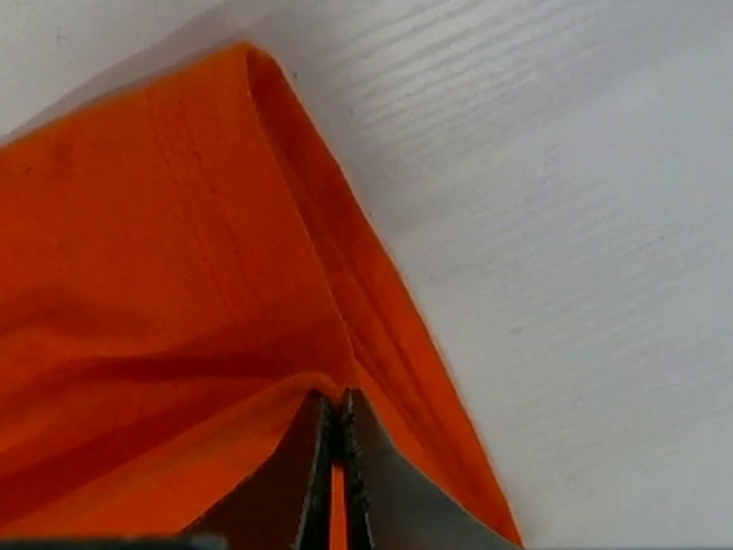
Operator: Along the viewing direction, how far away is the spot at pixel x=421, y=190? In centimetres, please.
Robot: 18.4 cm
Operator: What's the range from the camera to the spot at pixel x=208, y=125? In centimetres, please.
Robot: 16.8 cm
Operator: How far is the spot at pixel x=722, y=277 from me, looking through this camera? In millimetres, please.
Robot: 207 mm
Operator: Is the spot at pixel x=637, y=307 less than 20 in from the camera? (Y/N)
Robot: Y
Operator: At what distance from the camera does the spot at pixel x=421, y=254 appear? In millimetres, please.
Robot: 193 mm
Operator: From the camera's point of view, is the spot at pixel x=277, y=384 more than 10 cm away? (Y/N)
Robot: Y
